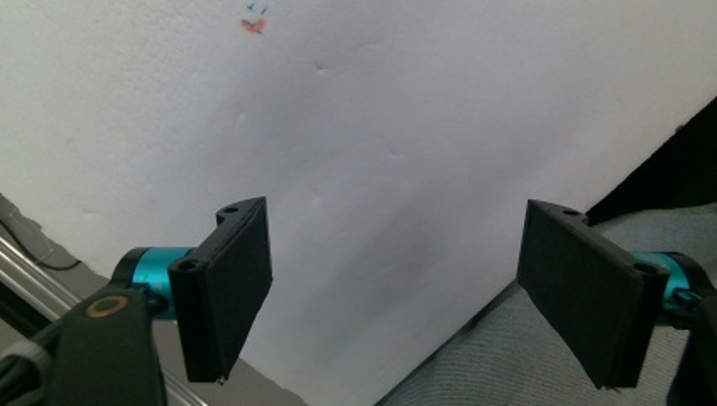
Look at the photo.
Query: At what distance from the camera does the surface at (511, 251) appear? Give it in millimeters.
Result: 148
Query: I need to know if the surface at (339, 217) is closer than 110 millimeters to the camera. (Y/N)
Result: N
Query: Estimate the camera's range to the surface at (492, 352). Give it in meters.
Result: 0.157
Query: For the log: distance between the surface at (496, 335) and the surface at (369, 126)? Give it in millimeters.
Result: 104
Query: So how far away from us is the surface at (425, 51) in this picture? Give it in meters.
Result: 0.134
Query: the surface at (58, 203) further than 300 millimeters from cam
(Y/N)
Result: N
